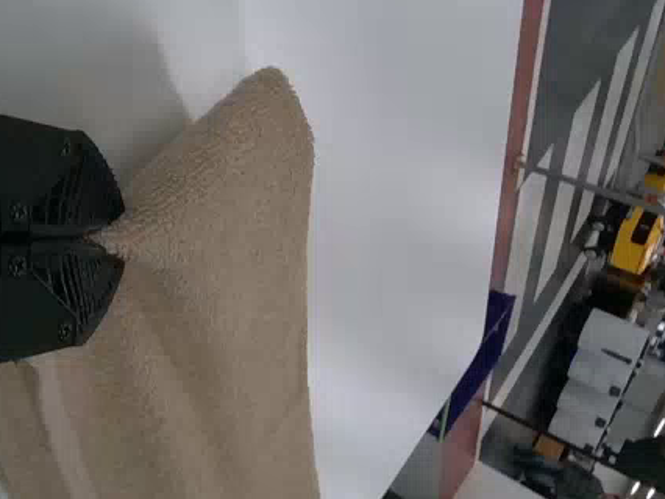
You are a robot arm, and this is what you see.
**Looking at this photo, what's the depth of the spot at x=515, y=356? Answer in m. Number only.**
6.30

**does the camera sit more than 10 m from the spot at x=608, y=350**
no

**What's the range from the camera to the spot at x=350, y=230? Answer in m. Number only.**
0.47

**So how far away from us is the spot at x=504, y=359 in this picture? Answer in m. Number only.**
5.86

